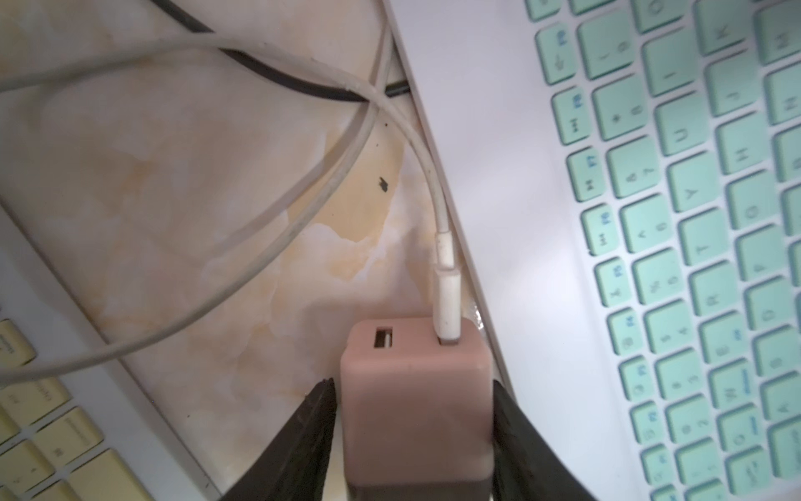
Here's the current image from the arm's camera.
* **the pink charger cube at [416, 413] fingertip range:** 0.03 meters.
